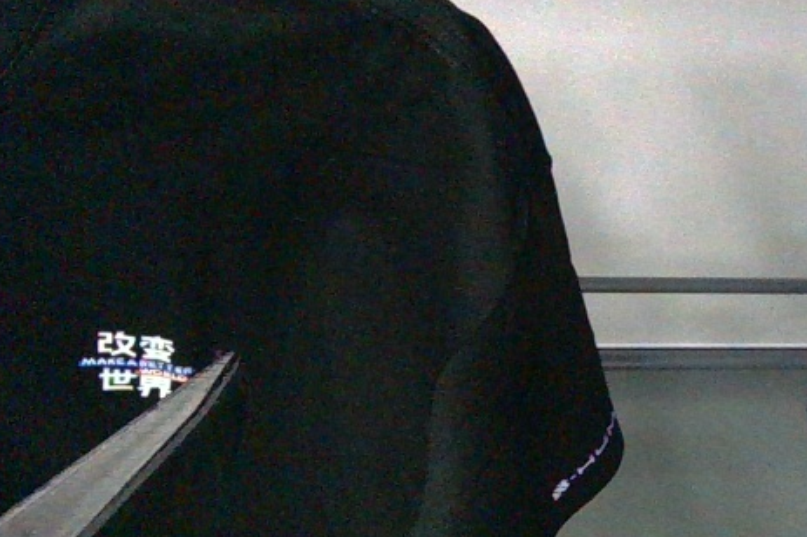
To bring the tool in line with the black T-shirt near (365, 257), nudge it left.
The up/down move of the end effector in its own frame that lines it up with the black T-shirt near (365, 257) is 5.4 cm down.
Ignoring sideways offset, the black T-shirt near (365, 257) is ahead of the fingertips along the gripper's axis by 12.9 cm.
